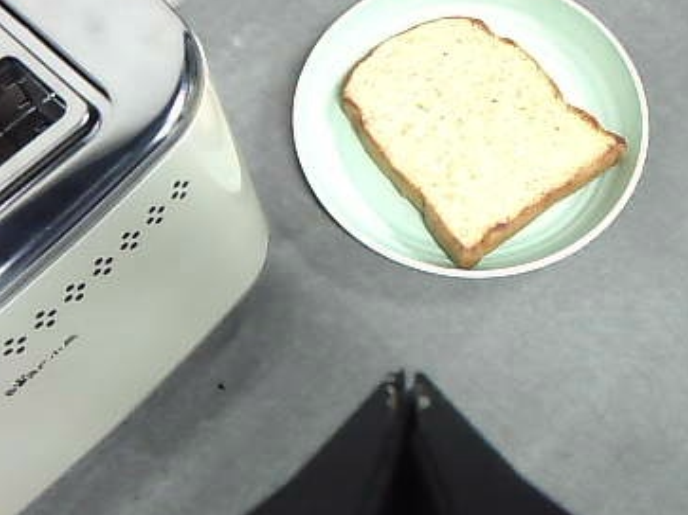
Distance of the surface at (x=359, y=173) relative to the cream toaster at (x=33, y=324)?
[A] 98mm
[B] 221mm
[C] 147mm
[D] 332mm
[B]
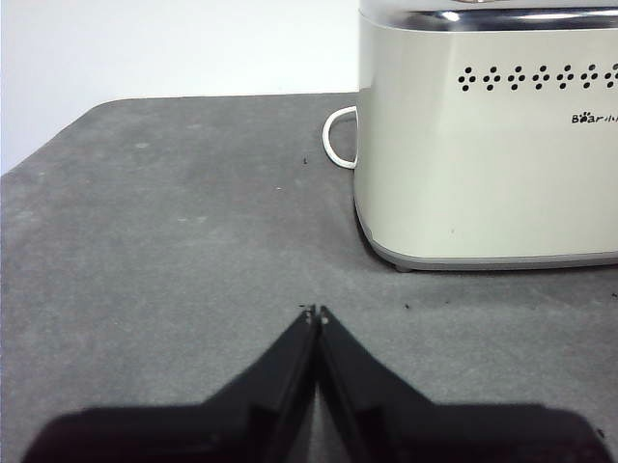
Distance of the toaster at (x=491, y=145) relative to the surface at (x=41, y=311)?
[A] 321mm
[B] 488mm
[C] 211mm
[A]
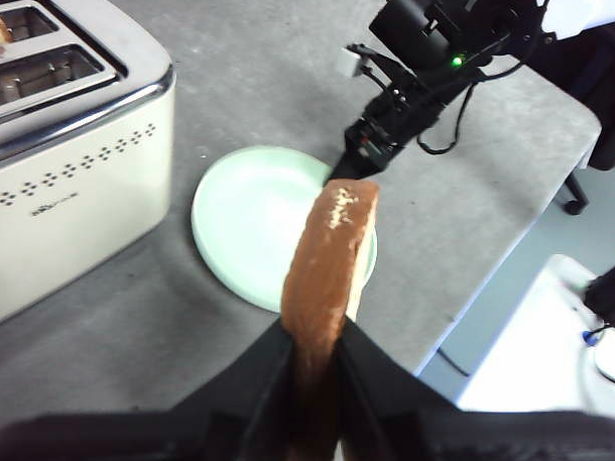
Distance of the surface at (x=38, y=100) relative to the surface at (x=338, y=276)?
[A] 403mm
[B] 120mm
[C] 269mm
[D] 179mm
[C]
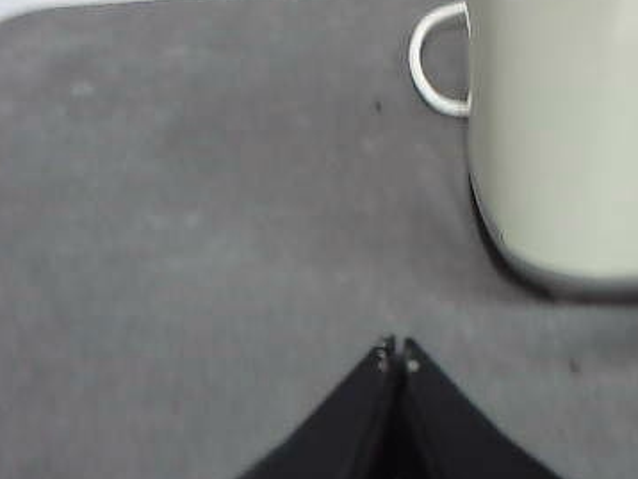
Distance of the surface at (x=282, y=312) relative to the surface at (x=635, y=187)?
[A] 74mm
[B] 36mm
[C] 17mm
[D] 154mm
[D]
